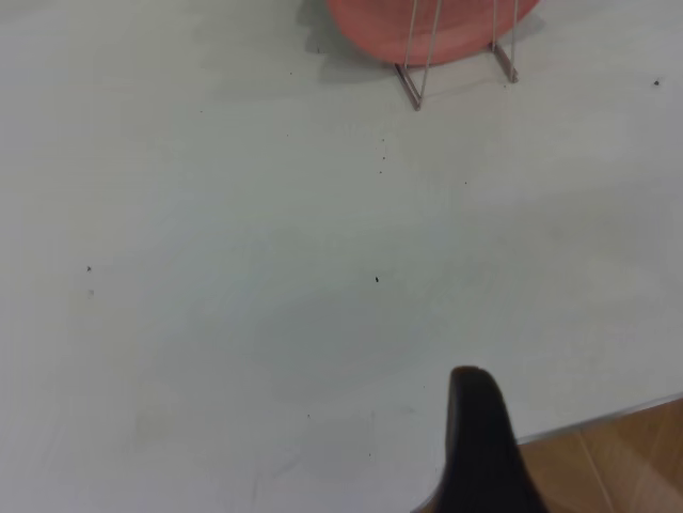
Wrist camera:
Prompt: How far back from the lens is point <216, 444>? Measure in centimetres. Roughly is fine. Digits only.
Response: 43

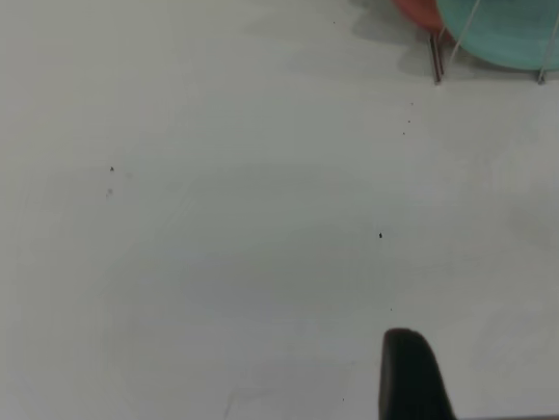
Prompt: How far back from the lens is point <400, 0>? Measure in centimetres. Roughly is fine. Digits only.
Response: 53

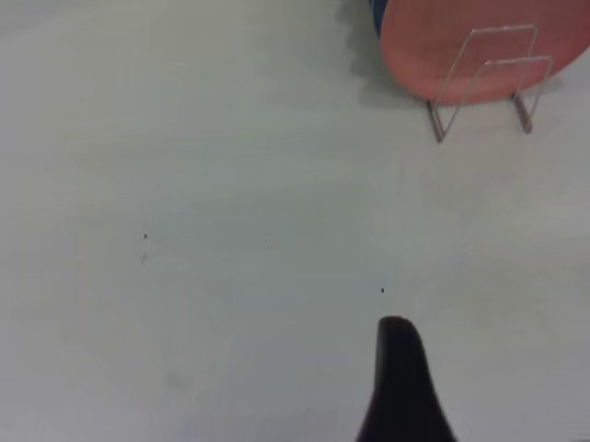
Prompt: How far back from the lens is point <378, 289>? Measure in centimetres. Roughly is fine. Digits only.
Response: 48

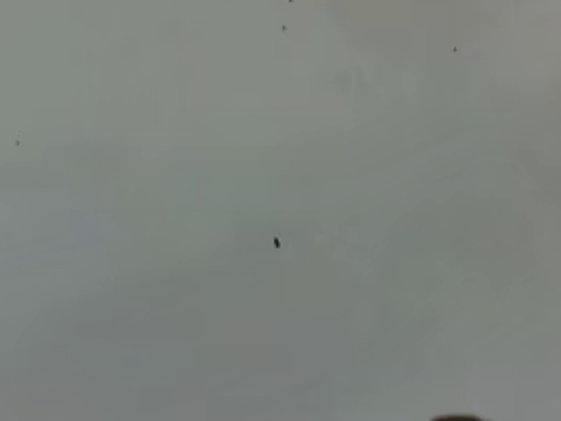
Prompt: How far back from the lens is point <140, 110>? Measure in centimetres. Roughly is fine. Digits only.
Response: 50

